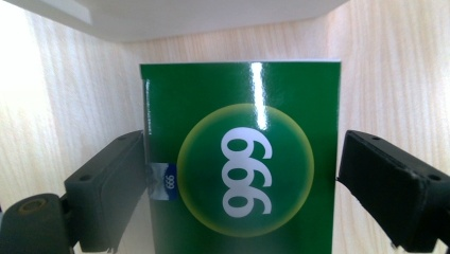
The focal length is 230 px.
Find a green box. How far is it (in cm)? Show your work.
Position in the image: (241, 116)
Edge pixels: (148, 157), (335, 157)
Size in pixels = 335 - 148 = 187 px
True size ≈ 6.8 cm
Depth = focal length * true size / size in pixels = 230 * 6.8 / 187 = 8.4 cm
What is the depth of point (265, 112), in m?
0.080
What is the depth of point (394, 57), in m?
0.166
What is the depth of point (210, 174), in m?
0.083
